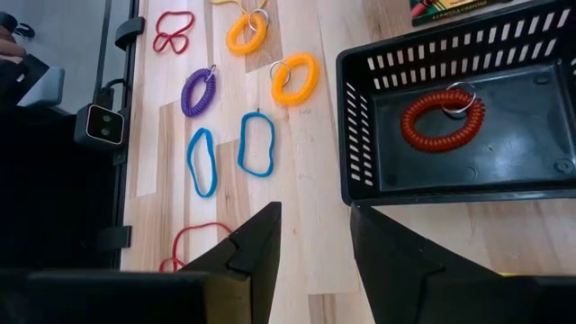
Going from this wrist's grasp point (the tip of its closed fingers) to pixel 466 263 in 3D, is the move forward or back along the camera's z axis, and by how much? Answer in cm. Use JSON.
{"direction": "back", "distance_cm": 4.8}

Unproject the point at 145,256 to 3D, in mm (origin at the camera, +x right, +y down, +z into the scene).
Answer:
(-160, 104, 323)

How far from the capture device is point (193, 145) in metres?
0.328

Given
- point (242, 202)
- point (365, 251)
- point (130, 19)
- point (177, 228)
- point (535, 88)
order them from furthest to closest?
point (130, 19) > point (177, 228) > point (242, 202) > point (535, 88) > point (365, 251)

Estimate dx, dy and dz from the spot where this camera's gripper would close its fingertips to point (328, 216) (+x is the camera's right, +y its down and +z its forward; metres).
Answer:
(0.023, 0.025, 0.135)

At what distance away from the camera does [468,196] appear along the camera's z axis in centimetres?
15.9

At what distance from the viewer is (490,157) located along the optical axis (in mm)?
202

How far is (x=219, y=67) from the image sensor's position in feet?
1.119

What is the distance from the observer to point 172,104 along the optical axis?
14.24 inches

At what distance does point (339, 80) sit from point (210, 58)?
0.680 ft

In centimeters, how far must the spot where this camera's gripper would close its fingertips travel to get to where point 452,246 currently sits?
14.3

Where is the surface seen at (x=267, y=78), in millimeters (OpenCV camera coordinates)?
(-22, -90, 306)

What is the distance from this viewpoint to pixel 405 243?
0.071m

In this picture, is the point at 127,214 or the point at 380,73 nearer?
the point at 380,73

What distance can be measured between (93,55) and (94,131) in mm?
2350

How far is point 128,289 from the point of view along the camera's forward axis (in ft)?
0.113

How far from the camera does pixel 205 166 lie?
31.5 centimetres

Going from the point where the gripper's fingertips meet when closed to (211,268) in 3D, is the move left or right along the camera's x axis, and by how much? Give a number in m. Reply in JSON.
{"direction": "left", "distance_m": 0.026}

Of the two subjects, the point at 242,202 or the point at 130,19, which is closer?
the point at 242,202

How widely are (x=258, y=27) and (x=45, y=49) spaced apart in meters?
3.195

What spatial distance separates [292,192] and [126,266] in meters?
0.222

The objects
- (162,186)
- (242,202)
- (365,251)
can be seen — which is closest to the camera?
(365,251)

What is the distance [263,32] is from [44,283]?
0.323m

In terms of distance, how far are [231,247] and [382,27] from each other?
261 millimetres

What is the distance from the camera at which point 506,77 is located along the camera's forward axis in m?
0.208

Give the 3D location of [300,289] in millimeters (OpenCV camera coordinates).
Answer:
(9, 104, 240)
